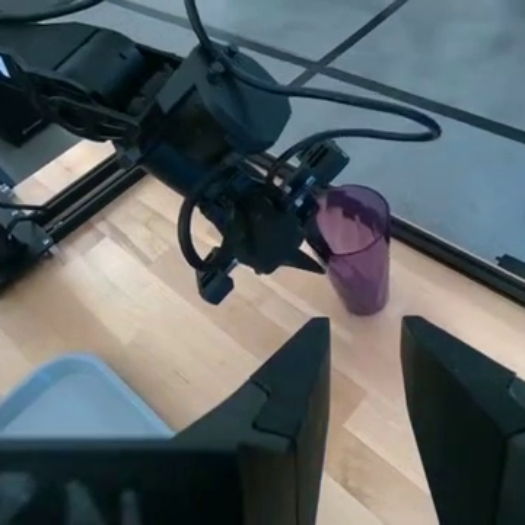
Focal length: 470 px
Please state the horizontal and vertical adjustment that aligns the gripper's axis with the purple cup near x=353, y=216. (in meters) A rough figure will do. 0.01 meters right and 0.08 meters down
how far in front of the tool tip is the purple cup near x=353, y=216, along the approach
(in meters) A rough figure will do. approximately 0.40 meters
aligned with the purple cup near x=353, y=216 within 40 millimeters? no
